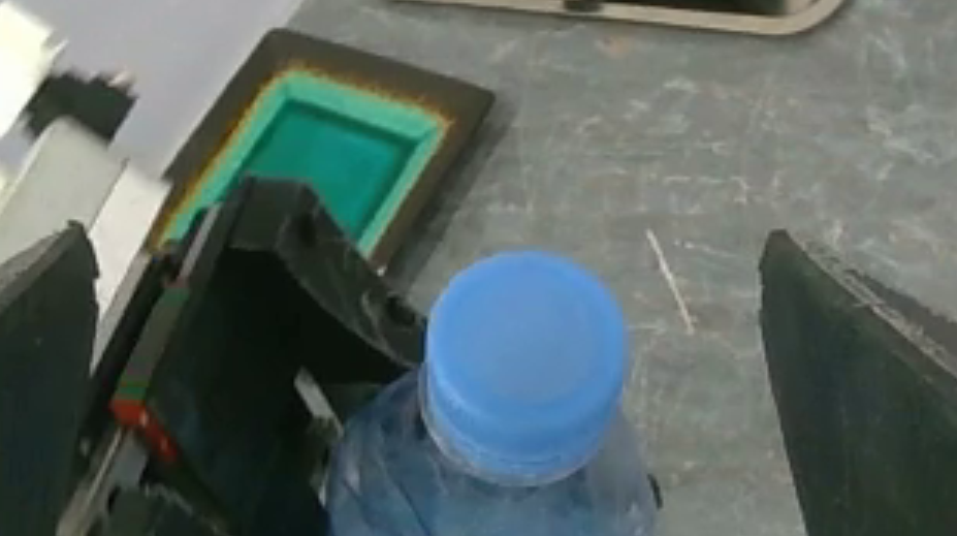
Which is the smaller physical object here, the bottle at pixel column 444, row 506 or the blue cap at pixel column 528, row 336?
The blue cap.

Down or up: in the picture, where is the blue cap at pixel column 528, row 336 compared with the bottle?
Up.

